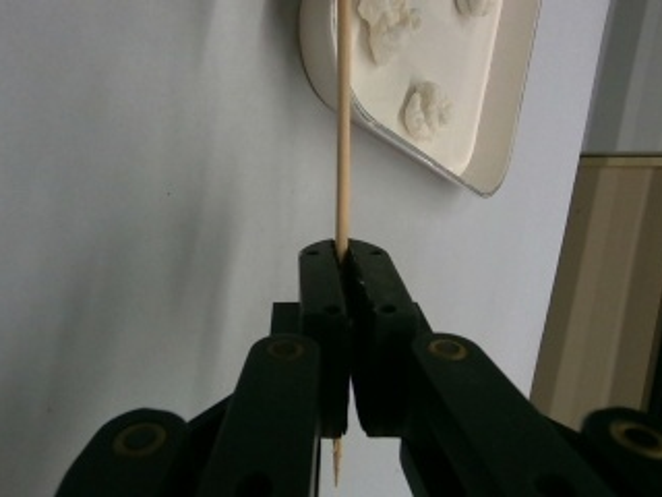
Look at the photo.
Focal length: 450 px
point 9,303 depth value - 3.2 inches
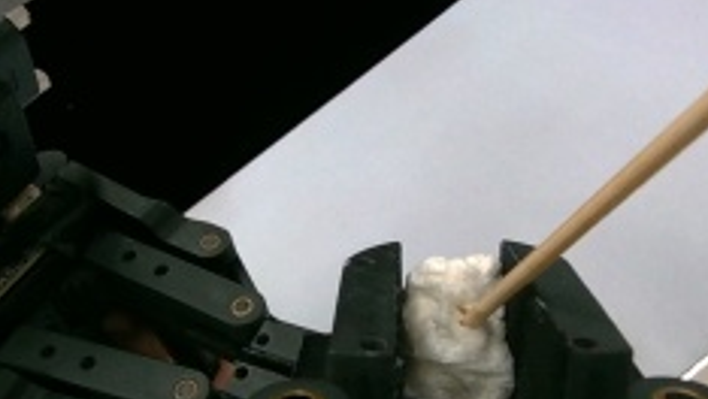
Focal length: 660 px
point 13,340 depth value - 5.5 inches
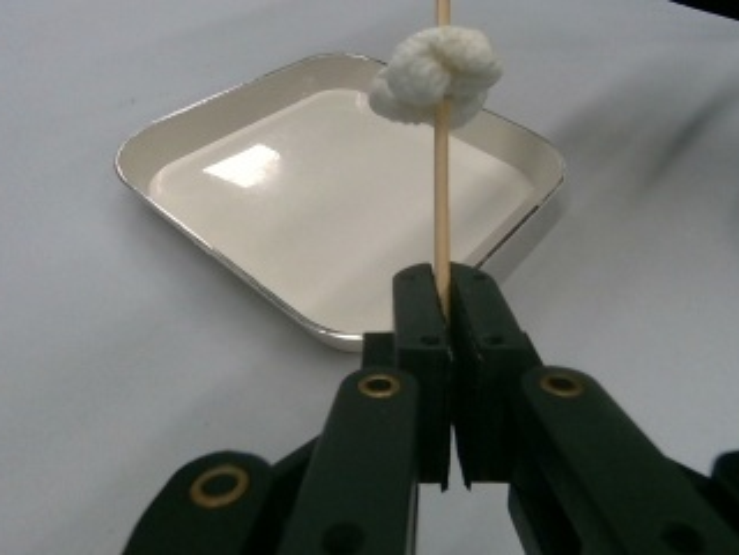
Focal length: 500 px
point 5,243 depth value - 7.6 inches
